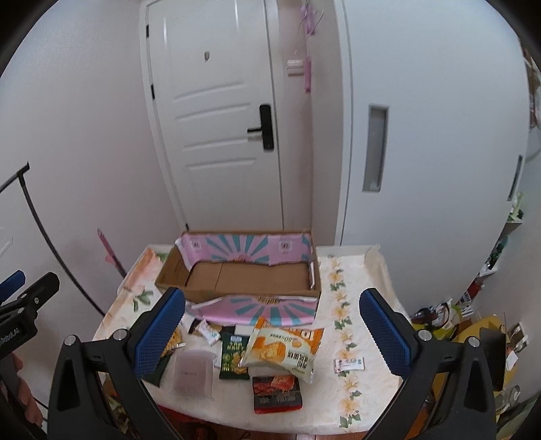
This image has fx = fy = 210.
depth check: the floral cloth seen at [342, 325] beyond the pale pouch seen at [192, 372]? yep
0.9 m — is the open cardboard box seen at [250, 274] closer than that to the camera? yep
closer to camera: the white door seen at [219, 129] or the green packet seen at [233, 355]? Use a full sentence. Between the white door seen at [219, 129] and the green packet seen at [233, 355], the one more in the foreground is the green packet.
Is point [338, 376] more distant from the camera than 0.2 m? yep
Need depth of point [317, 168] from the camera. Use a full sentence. The estimated depth of point [317, 168] from the camera is 0.879 m.
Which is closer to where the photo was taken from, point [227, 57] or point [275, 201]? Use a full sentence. Comparing point [227, 57] with point [275, 201], the nearer to the camera is point [227, 57].
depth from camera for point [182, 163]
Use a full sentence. Point [182, 163] sits 1.239 m from the camera.
